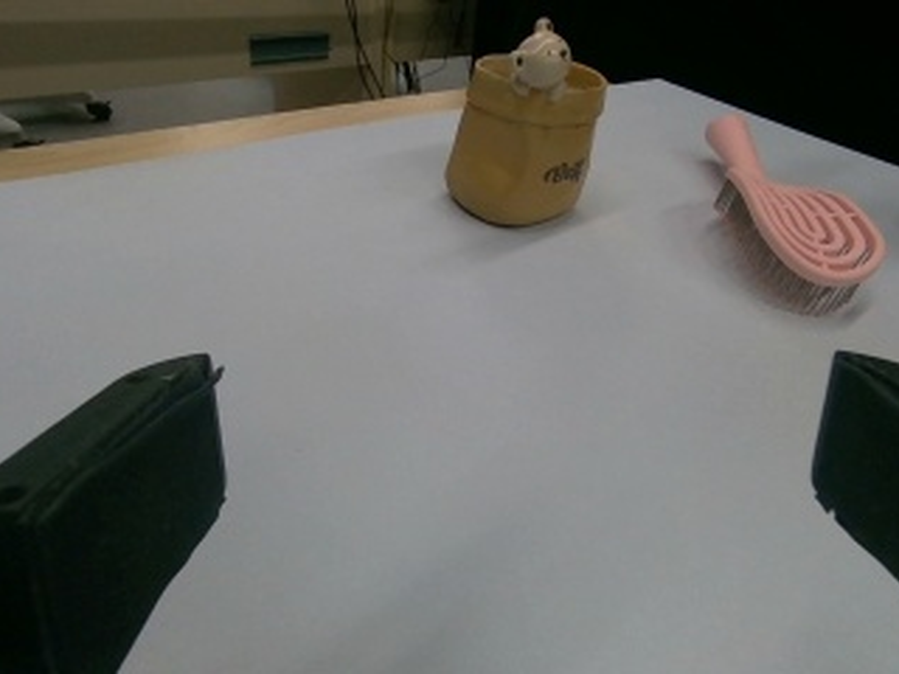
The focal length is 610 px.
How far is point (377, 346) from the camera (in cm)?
25.2
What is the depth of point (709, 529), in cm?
19.9
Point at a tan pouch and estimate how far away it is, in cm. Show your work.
Location: (515, 169)
Opposite edges: (461, 124), (589, 158)
Size in the image = √((589 - 461)² + (158 - 124)²) = 132 px
Actual size ≈ 7.5 cm
Depth = focal length · actual size / size in the image = 610 · 7.5 / 132 = 34.7 cm
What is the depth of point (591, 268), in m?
0.33
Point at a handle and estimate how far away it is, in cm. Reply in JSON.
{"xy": [726, 133], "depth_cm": 43.7}
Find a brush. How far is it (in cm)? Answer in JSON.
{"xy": [810, 240], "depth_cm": 31.7}
